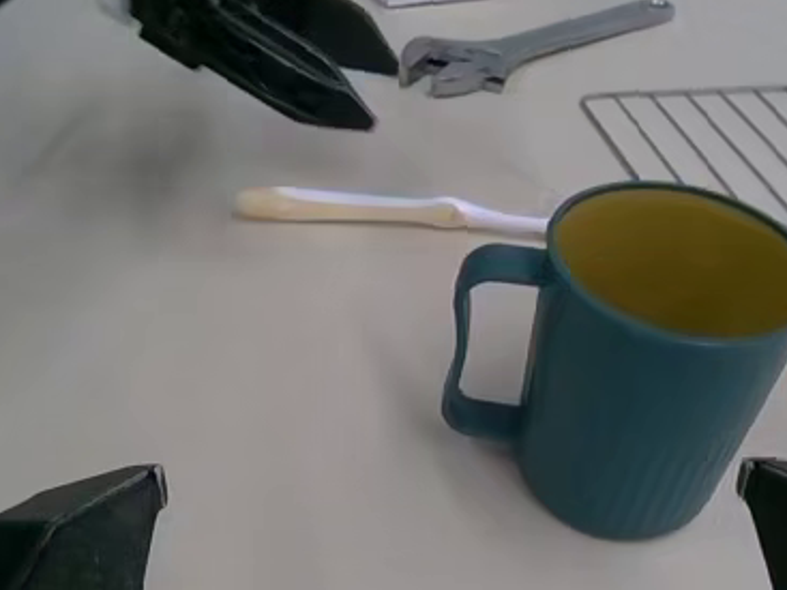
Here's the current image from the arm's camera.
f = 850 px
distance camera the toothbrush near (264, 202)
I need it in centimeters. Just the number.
41
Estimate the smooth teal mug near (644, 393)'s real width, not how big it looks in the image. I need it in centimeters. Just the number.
10
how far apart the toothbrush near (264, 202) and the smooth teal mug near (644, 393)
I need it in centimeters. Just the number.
24
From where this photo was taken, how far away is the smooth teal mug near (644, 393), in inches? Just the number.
10
